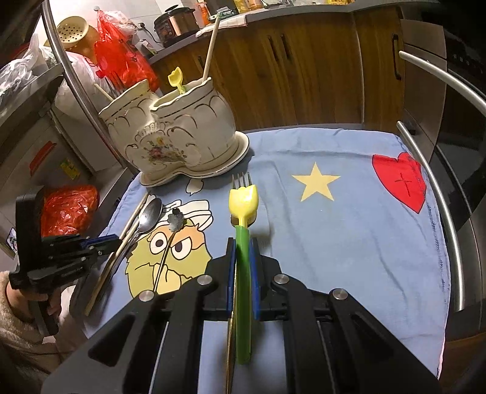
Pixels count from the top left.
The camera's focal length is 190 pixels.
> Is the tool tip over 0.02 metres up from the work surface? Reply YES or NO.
YES
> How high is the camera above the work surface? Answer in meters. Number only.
0.146
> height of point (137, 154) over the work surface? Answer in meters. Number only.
0.075
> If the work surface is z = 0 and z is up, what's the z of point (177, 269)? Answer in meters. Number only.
0.000
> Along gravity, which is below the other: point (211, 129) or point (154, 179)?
point (154, 179)
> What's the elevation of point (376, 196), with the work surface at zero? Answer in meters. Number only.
0.000
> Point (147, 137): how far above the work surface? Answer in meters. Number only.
0.089
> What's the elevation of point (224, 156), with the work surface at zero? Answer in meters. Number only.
0.028
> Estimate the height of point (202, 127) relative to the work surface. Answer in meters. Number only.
0.076
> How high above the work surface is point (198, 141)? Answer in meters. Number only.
0.065
